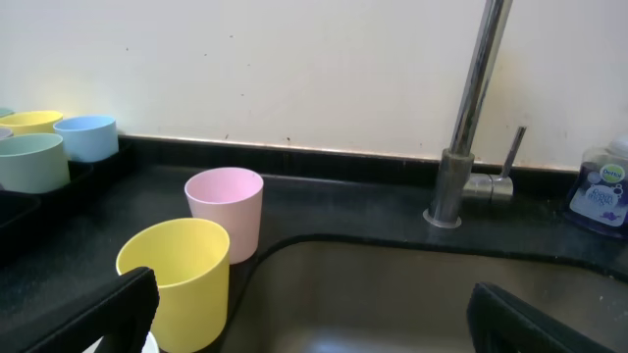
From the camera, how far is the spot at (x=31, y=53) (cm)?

Around 48.9 cm.

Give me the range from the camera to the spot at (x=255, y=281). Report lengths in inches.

Around 12.6 in.

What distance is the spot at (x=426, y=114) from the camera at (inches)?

Around 18.4 in.

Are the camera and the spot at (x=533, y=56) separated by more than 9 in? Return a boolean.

True

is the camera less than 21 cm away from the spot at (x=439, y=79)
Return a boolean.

False

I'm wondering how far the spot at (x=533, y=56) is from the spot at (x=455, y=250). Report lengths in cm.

Around 28.4 cm.

